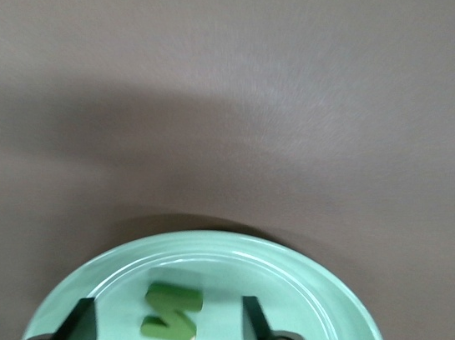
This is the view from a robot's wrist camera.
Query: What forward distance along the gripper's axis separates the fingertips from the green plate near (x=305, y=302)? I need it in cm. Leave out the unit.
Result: 0.9
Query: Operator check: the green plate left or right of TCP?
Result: right
